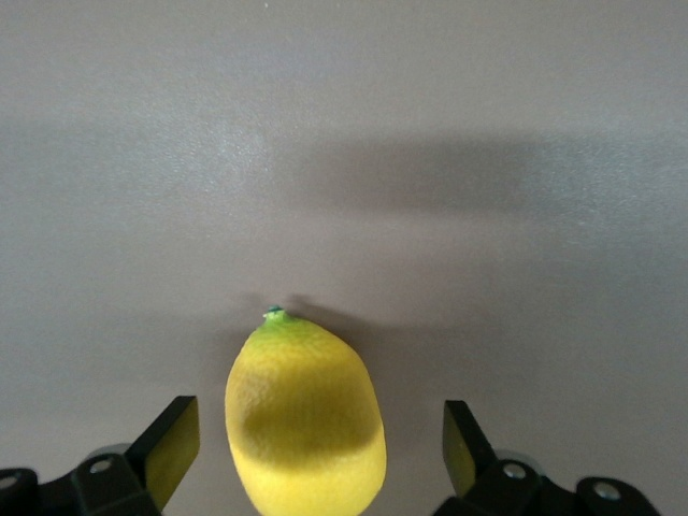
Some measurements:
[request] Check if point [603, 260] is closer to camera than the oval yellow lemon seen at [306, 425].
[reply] No
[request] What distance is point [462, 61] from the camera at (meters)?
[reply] 0.171 m
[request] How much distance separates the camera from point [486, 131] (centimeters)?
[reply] 17.7 cm
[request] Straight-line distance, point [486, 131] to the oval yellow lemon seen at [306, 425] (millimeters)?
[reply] 139 mm
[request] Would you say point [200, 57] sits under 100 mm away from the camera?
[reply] No
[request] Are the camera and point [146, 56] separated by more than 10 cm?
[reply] Yes
